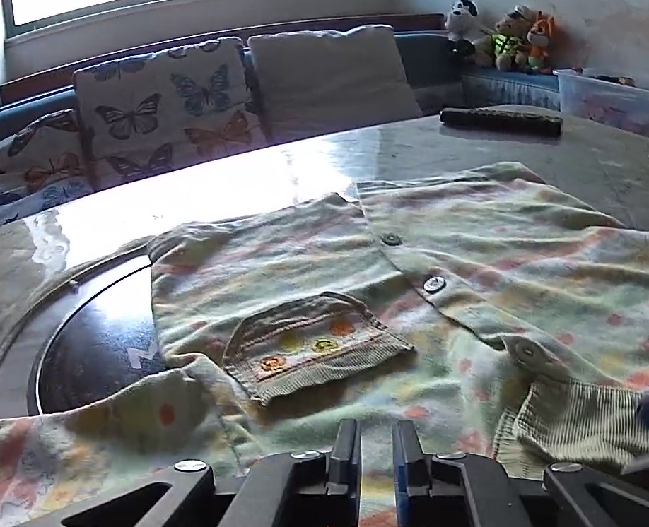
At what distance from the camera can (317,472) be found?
0.11 meters

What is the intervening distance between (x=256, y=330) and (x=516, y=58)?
2.10 metres

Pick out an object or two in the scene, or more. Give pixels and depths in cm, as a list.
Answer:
- patterned shirt (513, 289): 28.7 cm
- glossy round table (244, 205): 47.0 cm
- black remote (503, 121): 65.0 cm

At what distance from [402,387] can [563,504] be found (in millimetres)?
151

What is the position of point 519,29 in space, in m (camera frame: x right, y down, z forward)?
(0.796, -1.012, 1.963)

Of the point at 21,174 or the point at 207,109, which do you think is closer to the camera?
the point at 21,174

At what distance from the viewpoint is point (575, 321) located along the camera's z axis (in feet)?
0.84

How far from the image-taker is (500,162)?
0.48 meters

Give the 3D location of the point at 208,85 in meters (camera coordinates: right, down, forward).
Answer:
(-0.411, -0.625, 1.738)

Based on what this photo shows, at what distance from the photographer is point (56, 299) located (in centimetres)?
35.3

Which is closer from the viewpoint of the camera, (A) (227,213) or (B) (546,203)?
(B) (546,203)

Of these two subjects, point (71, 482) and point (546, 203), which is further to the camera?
point (546, 203)

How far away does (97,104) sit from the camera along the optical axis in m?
1.62

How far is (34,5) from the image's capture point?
2.13m

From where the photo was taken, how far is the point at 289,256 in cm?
37.3

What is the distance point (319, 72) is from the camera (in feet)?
6.20

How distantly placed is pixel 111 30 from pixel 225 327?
2493 mm

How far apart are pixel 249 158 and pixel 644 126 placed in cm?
135.8
